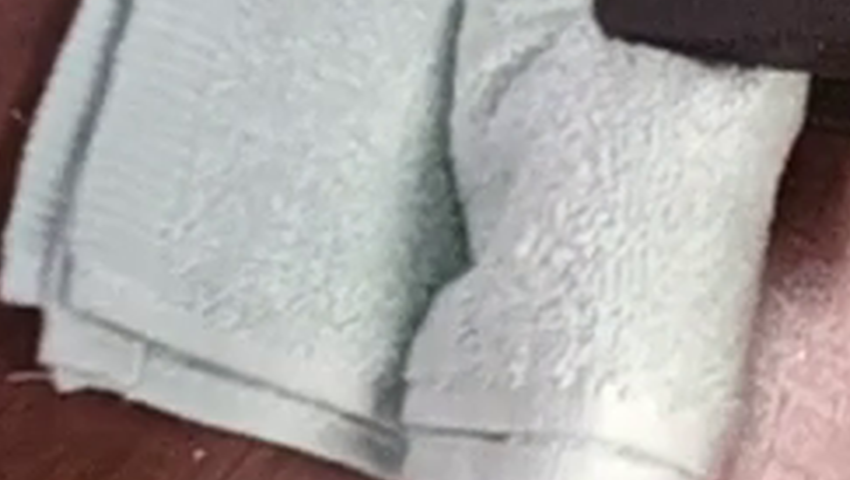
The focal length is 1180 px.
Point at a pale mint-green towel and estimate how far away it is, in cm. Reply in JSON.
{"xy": [278, 110], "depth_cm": 18.0}
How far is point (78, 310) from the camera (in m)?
0.17
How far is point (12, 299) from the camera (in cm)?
17.5
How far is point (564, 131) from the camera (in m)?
0.16
